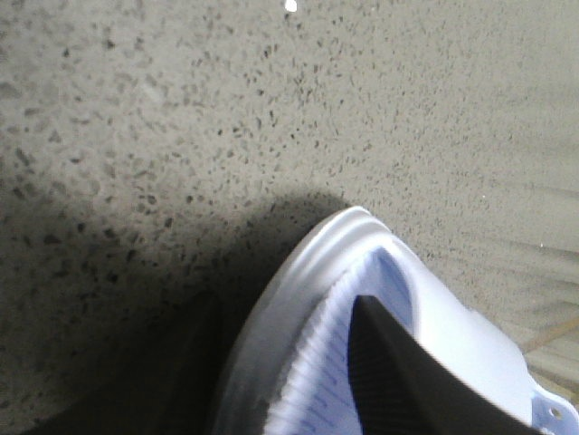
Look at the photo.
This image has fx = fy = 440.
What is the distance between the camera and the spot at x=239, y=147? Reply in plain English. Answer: Roughly 12.7 cm.
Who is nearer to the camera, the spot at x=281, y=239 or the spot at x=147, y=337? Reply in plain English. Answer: Closer: the spot at x=147, y=337
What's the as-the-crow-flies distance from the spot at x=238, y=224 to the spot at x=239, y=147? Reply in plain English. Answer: The distance is about 2.2 cm.
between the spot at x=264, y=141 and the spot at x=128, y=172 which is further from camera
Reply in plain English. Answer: The spot at x=264, y=141, by depth.
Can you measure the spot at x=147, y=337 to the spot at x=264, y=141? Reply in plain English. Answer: About 6.3 cm, straight-line.
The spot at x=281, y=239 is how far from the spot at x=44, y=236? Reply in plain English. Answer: Around 7.2 cm, point to point.
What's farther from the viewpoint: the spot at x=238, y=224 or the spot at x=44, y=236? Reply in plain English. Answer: Looks like the spot at x=238, y=224.
